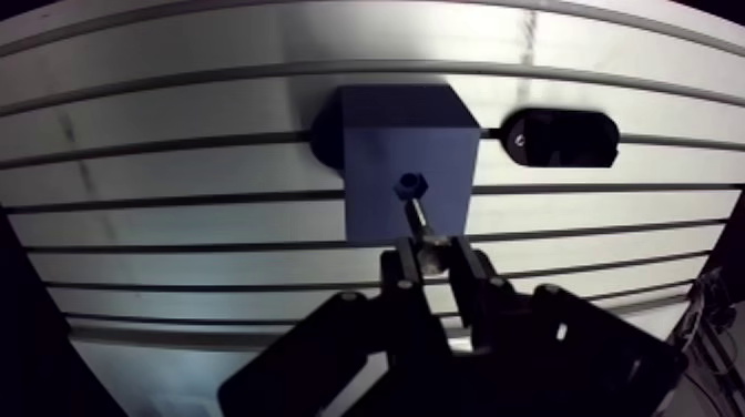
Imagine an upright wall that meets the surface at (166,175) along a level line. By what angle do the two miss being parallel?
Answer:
90°
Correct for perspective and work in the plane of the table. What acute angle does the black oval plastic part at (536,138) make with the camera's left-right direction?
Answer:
14°
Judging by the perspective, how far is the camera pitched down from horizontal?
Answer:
54°
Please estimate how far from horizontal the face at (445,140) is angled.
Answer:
2°
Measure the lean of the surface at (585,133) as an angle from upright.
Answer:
17°
